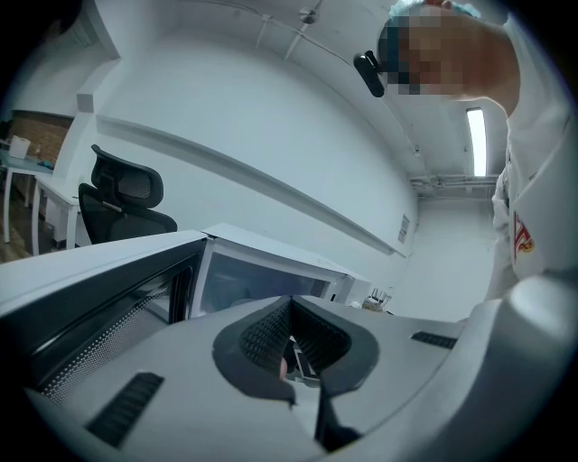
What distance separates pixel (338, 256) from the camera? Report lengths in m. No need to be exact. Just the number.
1.8

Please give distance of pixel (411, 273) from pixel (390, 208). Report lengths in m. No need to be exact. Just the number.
1.8

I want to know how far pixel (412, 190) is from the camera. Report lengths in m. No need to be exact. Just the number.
2.4

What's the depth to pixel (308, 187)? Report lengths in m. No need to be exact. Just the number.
1.3

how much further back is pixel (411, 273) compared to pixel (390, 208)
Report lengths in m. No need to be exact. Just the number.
0.4

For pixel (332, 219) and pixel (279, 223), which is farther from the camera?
pixel (332, 219)

